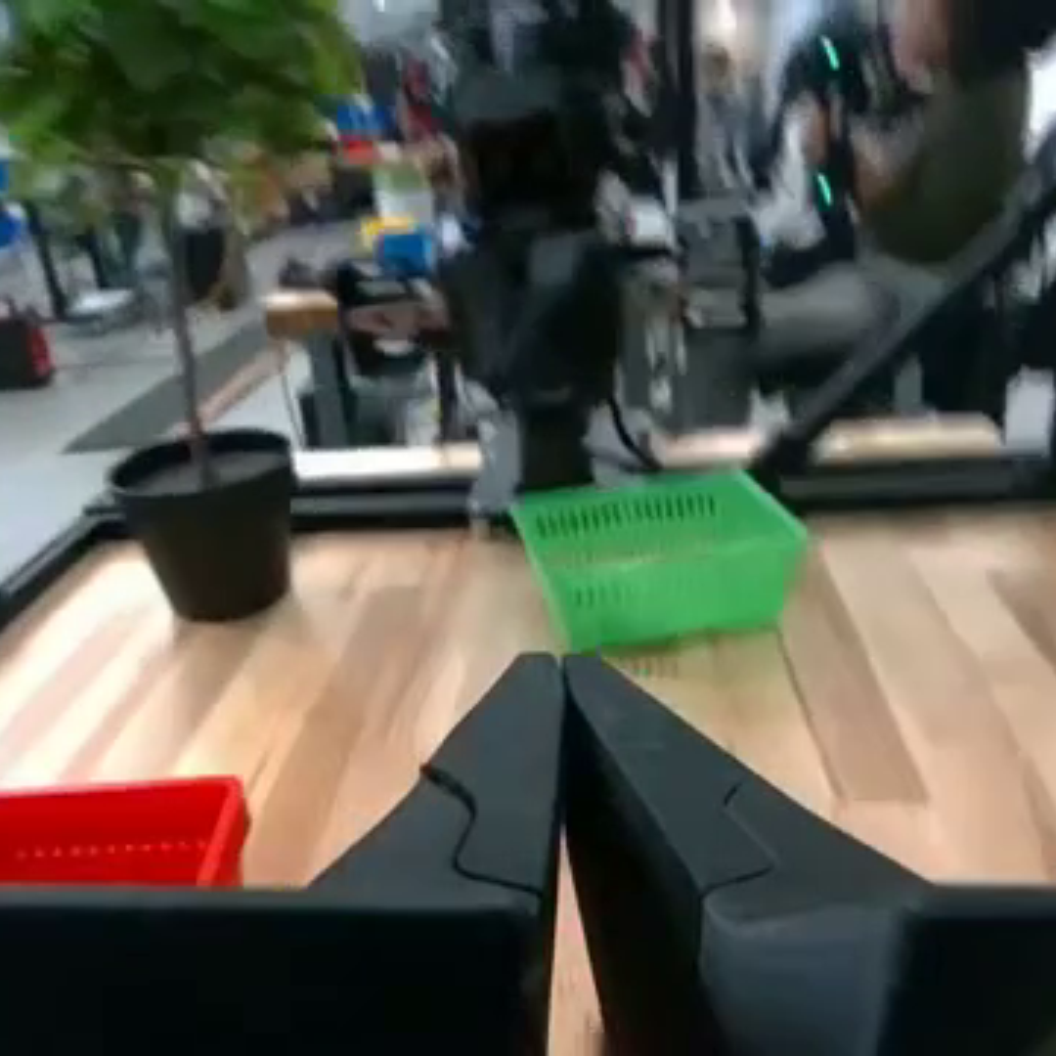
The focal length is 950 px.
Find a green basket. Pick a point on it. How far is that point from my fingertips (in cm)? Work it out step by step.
Where the fingertips would meet: at (572, 702), depth: about 11.0 cm
Green basket: at (643, 532), depth: about 64.1 cm
Ahead = object depth - fingertip depth = 64.1 - 11.0 = 53.1 cm
Right of the fingertips: about 9.7 cm
Down from the fingertips: about -2.1 cm
Straight-line distance = sqrt(ahead^2 + right^2 + down^2) = sqrt(53.1^2 + 9.7^2 + (-2.1)^2) = 54.0 cm
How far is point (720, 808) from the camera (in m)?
0.068
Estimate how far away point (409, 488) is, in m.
0.779
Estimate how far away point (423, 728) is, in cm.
51.0
